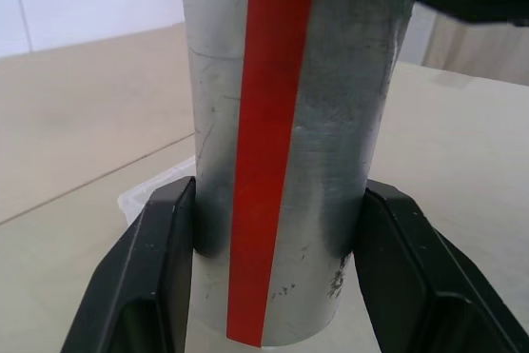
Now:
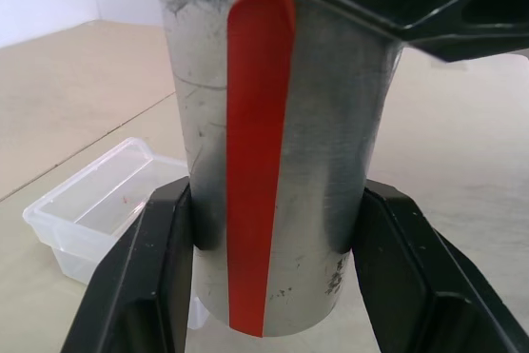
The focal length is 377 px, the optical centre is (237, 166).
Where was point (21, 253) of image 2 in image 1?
[106, 235]
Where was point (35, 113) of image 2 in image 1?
[131, 104]
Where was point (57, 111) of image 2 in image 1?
[151, 105]
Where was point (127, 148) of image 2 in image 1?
hidden
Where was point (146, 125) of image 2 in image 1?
hidden
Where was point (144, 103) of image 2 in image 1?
hidden
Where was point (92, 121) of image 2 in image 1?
[182, 118]
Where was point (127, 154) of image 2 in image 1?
hidden
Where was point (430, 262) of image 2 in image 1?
on the gripper
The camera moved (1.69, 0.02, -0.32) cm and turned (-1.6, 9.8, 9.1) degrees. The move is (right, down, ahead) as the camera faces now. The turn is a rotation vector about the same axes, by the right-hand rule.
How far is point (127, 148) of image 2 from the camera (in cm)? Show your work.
Match in image 1: hidden, so can't triangulate
Depth: about 24.8 cm
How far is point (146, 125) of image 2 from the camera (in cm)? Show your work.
Match in image 1: hidden, so can't triangulate
Depth: about 37.8 cm
